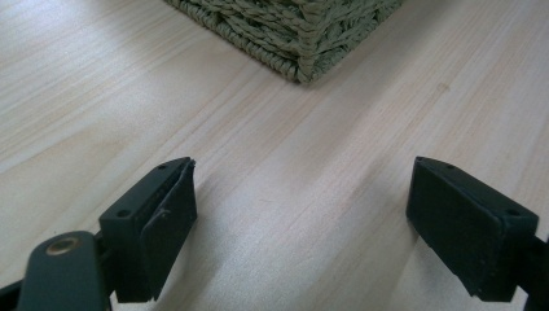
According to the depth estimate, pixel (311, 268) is 9.6 cm from the camera.
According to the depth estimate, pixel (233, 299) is 9.2 cm from the camera.
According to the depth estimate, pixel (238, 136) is 12.2 cm from the camera.
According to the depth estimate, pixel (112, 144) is 12.0 cm from the camera.
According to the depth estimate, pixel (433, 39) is 15.0 cm from the camera.
